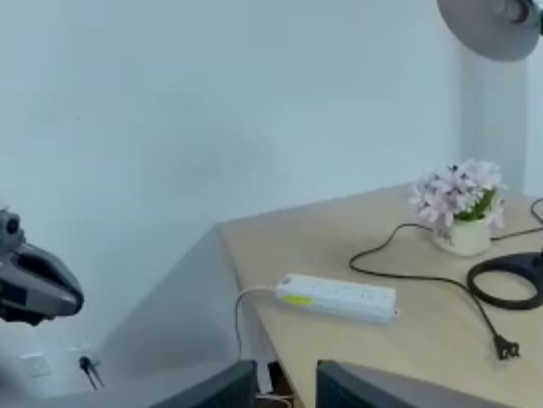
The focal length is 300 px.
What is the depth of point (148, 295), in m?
0.94
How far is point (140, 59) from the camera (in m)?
0.77
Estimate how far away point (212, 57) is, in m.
0.83
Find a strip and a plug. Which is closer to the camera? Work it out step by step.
Strip: pixel (336, 295), depth: about 47.3 cm
Plug: pixel (506, 351), depth: about 32.1 cm
Comparison: 32.1 < 47.3
Answer: plug
